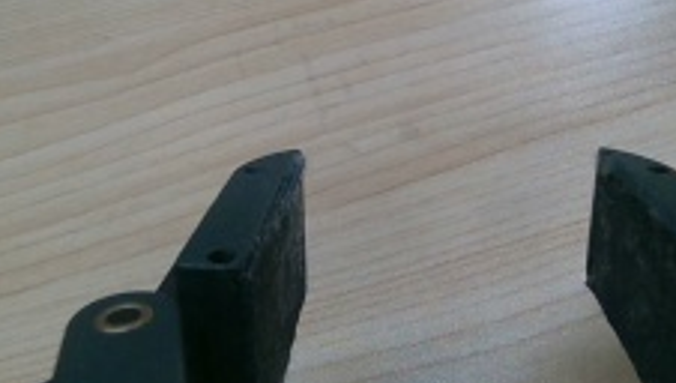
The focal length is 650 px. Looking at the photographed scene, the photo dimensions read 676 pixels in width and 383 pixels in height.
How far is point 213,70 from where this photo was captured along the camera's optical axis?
19.6cm

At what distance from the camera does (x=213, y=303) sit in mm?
73

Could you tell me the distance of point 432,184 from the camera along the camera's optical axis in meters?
0.160

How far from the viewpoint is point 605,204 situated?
0.323 feet

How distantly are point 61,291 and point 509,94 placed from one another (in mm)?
123

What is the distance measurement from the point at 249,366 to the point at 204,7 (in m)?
0.165

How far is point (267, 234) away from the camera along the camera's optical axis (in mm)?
80

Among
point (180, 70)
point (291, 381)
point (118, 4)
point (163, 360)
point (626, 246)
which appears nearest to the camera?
point (163, 360)

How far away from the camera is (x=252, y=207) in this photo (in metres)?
0.084

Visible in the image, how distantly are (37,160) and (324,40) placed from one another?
3.46 inches

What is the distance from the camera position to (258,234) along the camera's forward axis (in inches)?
3.08

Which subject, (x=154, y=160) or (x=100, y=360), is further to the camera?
(x=154, y=160)

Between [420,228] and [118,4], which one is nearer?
[420,228]

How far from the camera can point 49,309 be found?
0.153 meters

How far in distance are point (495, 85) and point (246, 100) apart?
0.231 ft

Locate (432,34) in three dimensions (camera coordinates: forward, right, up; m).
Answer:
(0.193, 0.029, 0.048)

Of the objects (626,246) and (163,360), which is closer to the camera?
(163,360)

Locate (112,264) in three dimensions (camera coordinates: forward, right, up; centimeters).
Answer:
(15.9, -5.3, -1.7)

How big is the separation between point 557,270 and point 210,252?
0.303 feet

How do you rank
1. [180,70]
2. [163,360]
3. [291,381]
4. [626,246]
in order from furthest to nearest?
1. [180,70]
2. [291,381]
3. [626,246]
4. [163,360]

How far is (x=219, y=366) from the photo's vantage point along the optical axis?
0.076 m

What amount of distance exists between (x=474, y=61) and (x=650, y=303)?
0.113 metres

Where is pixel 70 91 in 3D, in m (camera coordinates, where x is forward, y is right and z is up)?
(0.199, -0.080, 0.030)
